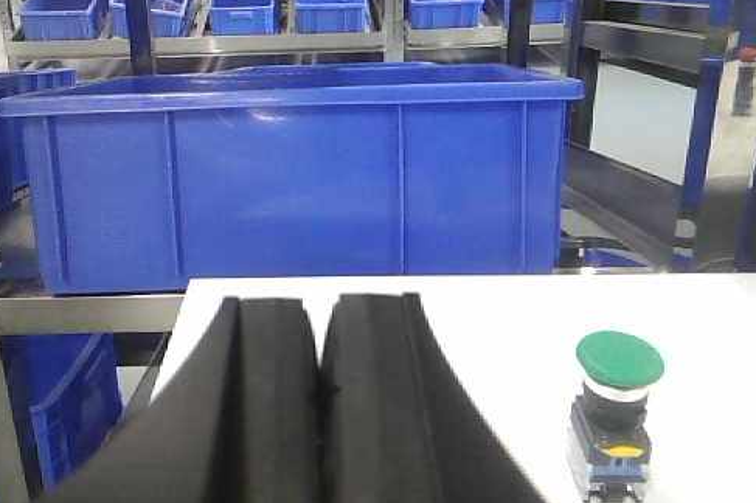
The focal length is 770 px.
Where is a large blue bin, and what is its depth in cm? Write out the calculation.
Position in the image: (292, 179)
Endpoints: (32, 188), (562, 163)
Size in pixels = sqrt((562 - 32)^2 + (188 - 163)^2) = 531 px
Real size: about 43.9 cm
Distance = focal length * real size / size in pixels = 770 * 43.9 / 531 = 63.7 cm
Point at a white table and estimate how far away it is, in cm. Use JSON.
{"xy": [710, 328], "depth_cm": 48.4}
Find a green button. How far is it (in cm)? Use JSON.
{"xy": [615, 413], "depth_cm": 35.2}
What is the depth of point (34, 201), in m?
0.666
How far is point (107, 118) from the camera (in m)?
0.612
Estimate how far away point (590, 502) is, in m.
0.354
